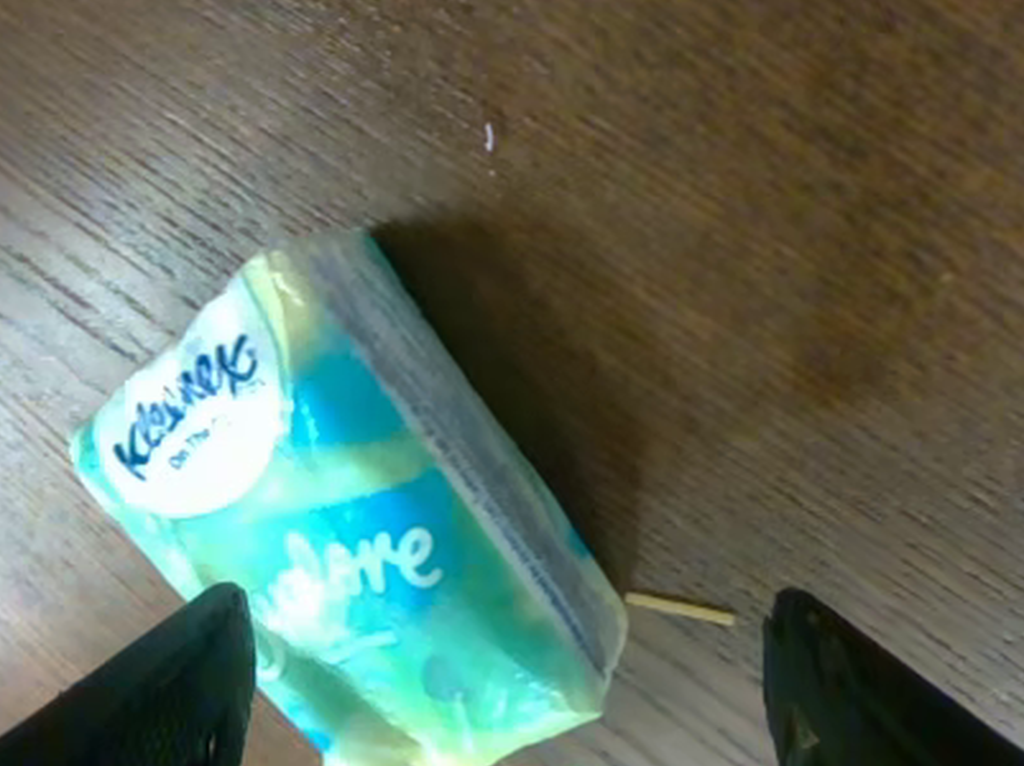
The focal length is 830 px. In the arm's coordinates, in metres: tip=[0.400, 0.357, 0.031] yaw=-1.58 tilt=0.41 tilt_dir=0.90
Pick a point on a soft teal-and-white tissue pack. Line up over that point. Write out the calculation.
Soft teal-and-white tissue pack: pixel (300, 460)
Spot straight below the gripper: (543, 571)
Offset right in the image ≈ -0.027 m
Offset up in the image ≈ 0.017 m
Image right, in the arm's axes = (cos(yaw), sin(yaw)) = (cos(-1.58), sin(-1.58)) = (-0.009, -1.000)
Image up, in the arm's axes = (-sin(yaw), cos(yaw)) = (1.000, -0.009)
Move = offset right × image right + offset up × image up = -0.027 × (-0.009, -1.000) + 0.017 × (1.000, -0.009) = (0.017, 0.027) m
New position = tip + move = (0.400, 0.357) + (0.017, 0.027) = (0.417, 0.384) m
Distance to move = √(0.017² + 0.027²) = 0.032 m
Lined up already (within 0.02 m)? 0.032 ≥ 0.02, so no
